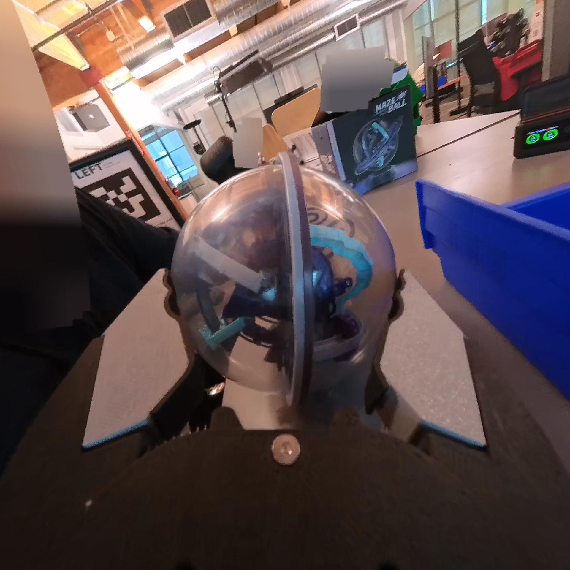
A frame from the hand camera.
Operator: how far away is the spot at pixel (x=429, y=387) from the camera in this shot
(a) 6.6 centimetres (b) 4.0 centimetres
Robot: (a)
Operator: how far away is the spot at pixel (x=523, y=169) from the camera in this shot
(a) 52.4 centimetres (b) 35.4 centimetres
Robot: (b)
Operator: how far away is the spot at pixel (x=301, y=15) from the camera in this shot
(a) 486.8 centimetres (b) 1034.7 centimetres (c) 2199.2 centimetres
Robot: (a)
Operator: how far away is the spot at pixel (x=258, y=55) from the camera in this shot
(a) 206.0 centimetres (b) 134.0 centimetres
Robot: (b)
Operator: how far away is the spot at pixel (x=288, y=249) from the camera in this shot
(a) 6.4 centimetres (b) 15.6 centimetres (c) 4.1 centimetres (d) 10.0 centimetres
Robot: (d)
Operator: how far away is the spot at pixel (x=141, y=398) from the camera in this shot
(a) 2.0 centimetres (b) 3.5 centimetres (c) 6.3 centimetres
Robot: (c)
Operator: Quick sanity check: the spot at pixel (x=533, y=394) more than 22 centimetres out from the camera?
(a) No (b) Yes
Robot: (a)
